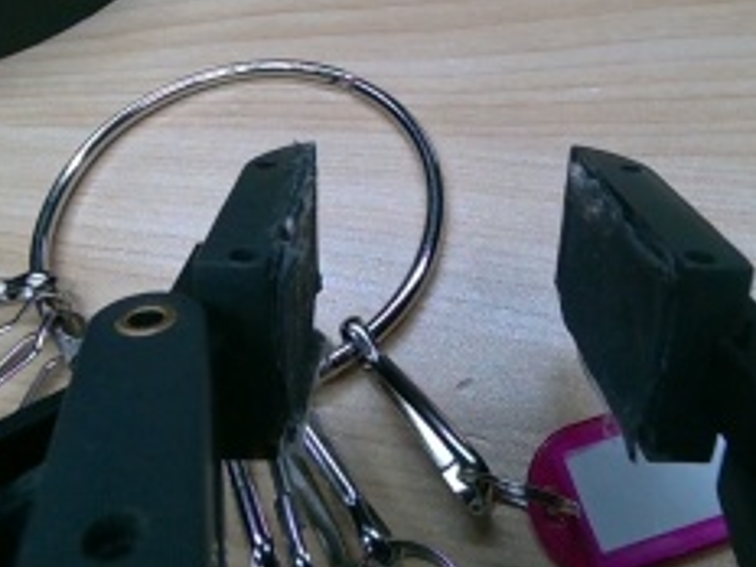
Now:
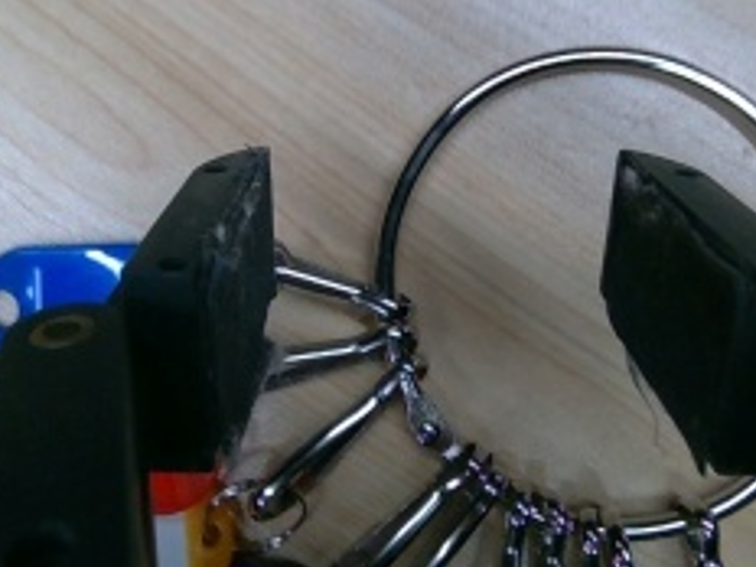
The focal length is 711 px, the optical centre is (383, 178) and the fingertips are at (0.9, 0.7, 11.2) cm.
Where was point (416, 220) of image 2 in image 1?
[70, 235]
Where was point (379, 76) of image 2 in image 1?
[36, 164]
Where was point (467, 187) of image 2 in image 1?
[108, 199]
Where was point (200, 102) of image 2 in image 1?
out of view
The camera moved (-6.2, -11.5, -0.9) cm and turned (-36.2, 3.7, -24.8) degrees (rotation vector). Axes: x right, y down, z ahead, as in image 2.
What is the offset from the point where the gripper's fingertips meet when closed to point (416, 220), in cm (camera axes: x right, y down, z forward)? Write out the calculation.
In image 1: (70, 235)
Lens distortion: small
Corrected for the turn = (70, 235) rotated by (36.2, -3.7, 24.8) degrees = (49, -460)
Shift in y = -460 - 220 = -680 px
Pixels from centre = -460 - 178 = -638 px
Depth = (focal length · move down - pixels from centre · move ahead) / shift = (711 · (-11.5) - (-638) · (-0.9)) / (-680) = (-8176.5 - 574.2) / (-680) = -8750.7 / (-680) = 12.9 cm
Right of the camera = (x - centre x) · depth / focal length = (416 - 383) · 12.9 / 711 = 0.6 cm
Down from the camera = (y - centre y) · depth / focal length = (220 - 178) · 12.9 / 711 = 0.8 cm
Offset = (right, down, depth) - fingertips = (0.6, 0.8, 12.9) - (0.9, 0.7, 11.2) = (-0.3, 0.1, 1.7) cm
Between the fingers? no
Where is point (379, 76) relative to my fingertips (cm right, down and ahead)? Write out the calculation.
In image 1: (36, 164)
Lens distortion: small
Corrected for the turn = (36, 164) rotated by (36.2, -3.7, 24.8) degrees = (16, -609)
Shift in y = -609 - 76 = -685 px
Pixels from centre = -609 - 178 = -787 px
Depth = (focal length · move down - pixels from centre · move ahead) / shift = (711 · (-11.5) - (-787) · (-0.9)) / (-685) = (-8176.5 - 708.3) / (-685) = -8884.8 / (-685) = 13.0 cm
Right of the camera = (x - centre x) · depth / focal length = (379 - 383) · 13.0 / 711 = -0.1 cm
Down from the camera = (y - centre y) · depth / focal length = (76 - 178) · 13.0 / 711 = -1.9 cm
Offset = (right, down, depth) - fingertips = (-0.1, -1.9, 13.0) - (0.9, 0.7, 11.2) = (-1.0, -2.6, 1.8) cm
Between the fingers? no
